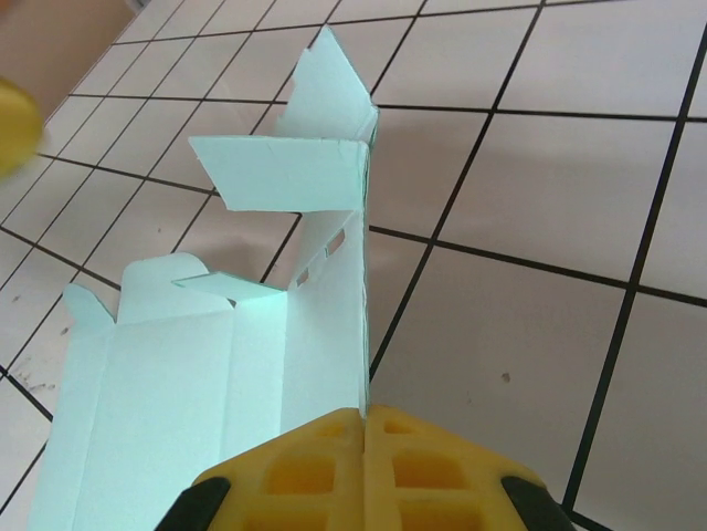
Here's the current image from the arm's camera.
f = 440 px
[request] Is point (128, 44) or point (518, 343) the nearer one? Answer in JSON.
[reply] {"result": "point (518, 343)"}
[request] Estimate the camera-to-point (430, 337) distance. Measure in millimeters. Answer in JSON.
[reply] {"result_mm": 222}
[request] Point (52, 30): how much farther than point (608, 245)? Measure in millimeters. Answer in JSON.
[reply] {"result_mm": 422}
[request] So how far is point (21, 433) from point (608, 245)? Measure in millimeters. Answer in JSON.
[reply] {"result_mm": 396}
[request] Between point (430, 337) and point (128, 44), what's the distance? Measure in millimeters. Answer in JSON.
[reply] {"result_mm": 627}
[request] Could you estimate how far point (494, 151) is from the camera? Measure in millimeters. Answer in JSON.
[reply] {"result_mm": 261}
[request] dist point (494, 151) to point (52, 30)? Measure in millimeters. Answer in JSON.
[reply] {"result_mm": 696}
